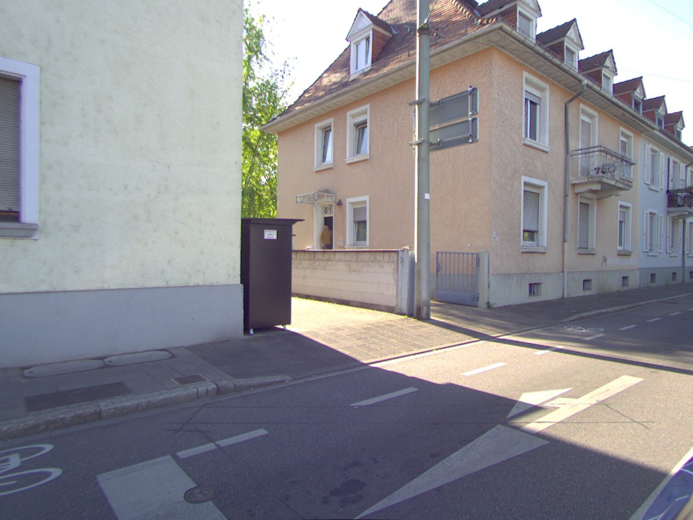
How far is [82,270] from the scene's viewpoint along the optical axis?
5.77 m

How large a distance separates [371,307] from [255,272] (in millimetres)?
3948

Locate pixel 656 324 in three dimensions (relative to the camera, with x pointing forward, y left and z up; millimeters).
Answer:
(9987, -7217, -1440)

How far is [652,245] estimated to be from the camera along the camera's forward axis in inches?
859

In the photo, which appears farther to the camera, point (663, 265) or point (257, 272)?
point (663, 265)

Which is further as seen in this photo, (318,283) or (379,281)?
(318,283)

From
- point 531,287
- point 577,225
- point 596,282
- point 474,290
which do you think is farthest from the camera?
point 596,282

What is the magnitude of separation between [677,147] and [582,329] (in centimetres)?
2123

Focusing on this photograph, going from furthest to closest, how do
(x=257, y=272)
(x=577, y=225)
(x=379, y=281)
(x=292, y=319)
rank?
1. (x=577, y=225)
2. (x=379, y=281)
3. (x=292, y=319)
4. (x=257, y=272)

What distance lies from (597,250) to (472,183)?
7.61 metres

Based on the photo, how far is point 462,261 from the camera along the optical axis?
12861mm

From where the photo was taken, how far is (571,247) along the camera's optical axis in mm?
15418

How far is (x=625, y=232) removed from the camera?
19.7 metres

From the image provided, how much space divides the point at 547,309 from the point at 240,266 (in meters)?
8.66

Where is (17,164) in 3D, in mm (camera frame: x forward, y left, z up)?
(5416, 4137, 1157)

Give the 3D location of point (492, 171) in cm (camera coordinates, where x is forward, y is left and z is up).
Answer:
(1206, -410, 239)

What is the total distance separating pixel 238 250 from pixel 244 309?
3.33 feet

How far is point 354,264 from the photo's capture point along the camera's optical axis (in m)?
11.4

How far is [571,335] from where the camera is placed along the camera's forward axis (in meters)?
8.39

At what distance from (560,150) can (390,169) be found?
5.82 meters

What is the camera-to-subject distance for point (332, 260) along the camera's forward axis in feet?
39.7

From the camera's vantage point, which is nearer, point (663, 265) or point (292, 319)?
point (292, 319)

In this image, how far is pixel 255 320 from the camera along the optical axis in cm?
745
